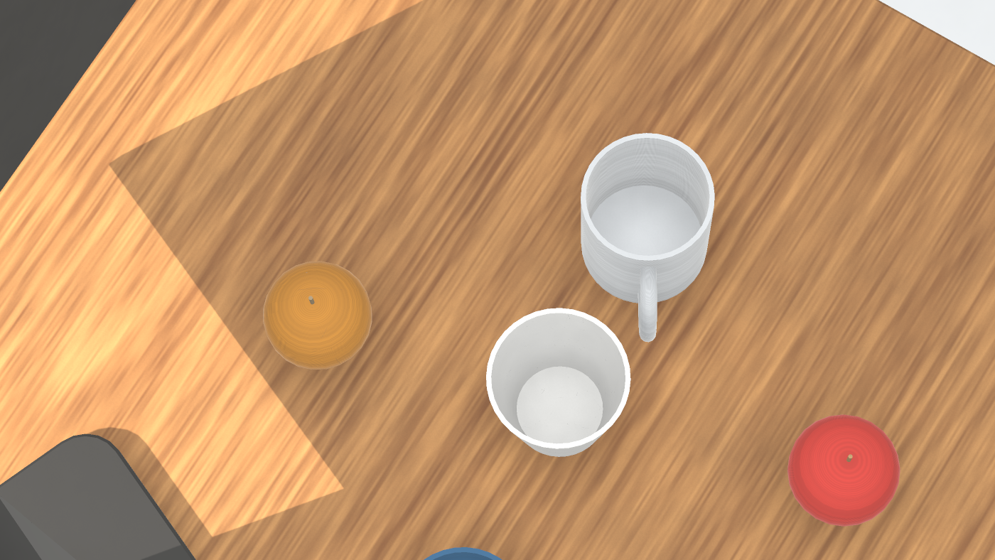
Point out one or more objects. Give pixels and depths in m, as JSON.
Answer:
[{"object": "cup", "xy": [558, 380], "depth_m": 1.559}]

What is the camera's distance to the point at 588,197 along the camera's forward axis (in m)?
1.53

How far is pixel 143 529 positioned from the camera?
60.52 inches

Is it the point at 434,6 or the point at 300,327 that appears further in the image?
the point at 434,6

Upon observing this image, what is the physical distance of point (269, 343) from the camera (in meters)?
1.58

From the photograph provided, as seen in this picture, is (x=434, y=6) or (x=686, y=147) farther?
(x=434, y=6)

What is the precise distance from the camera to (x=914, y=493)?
1.54m

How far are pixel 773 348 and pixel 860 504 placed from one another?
0.417ft

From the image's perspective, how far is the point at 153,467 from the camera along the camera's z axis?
1.56 meters

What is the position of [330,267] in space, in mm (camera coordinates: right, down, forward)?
(-101, -8, 1536)

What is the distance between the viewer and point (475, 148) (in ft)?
5.27

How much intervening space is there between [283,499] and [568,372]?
192mm

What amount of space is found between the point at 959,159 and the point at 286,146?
16.78 inches

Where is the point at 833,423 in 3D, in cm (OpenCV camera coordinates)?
(19.9, 8.5, 149.8)

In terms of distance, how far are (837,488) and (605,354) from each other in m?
0.16

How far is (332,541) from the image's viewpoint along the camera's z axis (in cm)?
154.1

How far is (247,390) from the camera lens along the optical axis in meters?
1.57
